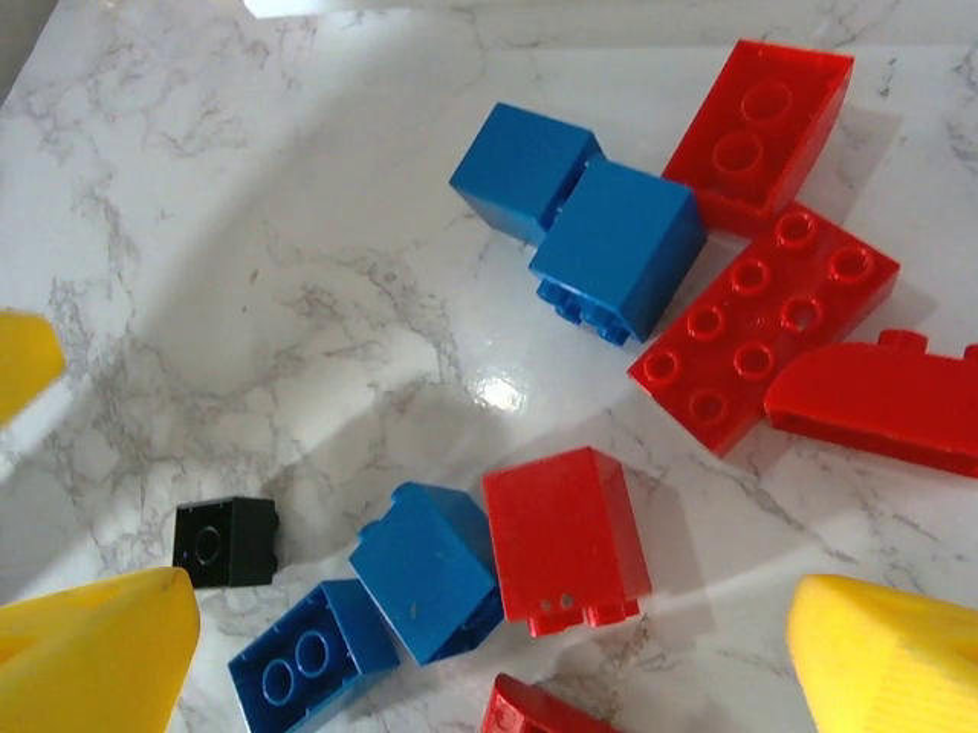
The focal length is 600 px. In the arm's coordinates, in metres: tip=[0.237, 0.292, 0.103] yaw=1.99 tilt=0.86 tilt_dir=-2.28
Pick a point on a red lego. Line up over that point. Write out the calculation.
Red lego: at (561, 519)
Spot straight below the gripper: (602, 593)
Gap right in the picture ≈ -0.009 m
Gap up in the picture ≈ 0.017 m
Picture right, in the arm's axes = (cos(yaw), sin(yaw)) = (cos(1.99), sin(1.99)) = (-0.407, 0.913)
Picture up, in the arm's axes = (-sin(yaw), cos(yaw)) = (-0.913, -0.407)
Move = gap right × picture right + gap up × picture up = -0.009 × (-0.407, 0.913) + 0.017 × (-0.913, -0.407) = (-0.012, -0.015) m
Goal = tip + move = (0.237, 0.292) + (-0.012, -0.015) = (0.225, 0.277) m
Distance to move = √((-0.012)² + (-0.015)²) = 0.019 m
Already lined up (within 0.02 m)? 0.019 < 0.02, so yes
